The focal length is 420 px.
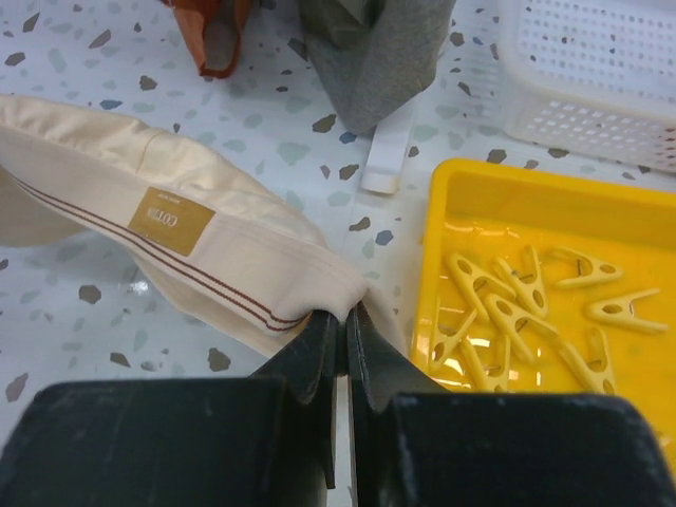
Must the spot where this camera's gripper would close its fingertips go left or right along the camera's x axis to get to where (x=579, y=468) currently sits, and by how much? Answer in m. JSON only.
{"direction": "right", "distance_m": 0.018}

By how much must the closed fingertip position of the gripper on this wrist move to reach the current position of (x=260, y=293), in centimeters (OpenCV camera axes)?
(-2.8, -0.7, -0.8)

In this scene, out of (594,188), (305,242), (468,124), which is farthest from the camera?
(468,124)

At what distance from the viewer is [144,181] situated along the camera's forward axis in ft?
0.610

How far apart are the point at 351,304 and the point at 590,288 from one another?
0.278 metres

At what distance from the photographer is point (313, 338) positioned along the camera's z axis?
0.340 ft

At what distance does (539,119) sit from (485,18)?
0.548 ft

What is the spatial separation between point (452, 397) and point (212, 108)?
1.304 feet

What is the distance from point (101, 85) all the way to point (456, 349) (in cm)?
39.2

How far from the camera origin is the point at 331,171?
360 millimetres

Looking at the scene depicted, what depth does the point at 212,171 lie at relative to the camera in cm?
18.6

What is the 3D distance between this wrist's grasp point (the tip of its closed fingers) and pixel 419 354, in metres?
0.118

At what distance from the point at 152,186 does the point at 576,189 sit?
0.272 metres

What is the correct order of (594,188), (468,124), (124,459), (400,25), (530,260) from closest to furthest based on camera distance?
(124,459)
(400,25)
(594,188)
(530,260)
(468,124)

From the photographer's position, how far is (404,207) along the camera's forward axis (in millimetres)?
351

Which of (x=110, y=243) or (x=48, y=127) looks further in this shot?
(x=110, y=243)

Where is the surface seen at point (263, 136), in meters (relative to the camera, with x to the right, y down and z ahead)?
(-0.074, -0.110, 0.369)

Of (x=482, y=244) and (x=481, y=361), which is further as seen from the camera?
(x=482, y=244)

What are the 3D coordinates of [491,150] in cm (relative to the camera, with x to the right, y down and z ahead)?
(13.0, -9.8, 37.1)

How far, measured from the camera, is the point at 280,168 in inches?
14.16

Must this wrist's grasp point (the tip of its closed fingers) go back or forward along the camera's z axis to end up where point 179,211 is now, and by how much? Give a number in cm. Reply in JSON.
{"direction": "forward", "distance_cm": 2.3}

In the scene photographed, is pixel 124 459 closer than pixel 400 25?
Yes

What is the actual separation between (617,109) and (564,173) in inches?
4.04

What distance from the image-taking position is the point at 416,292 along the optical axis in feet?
1.076

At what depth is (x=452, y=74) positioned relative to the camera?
397 millimetres

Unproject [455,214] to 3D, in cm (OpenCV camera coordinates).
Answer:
(9.0, -3.7, 34.3)

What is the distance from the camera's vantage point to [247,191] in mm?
180
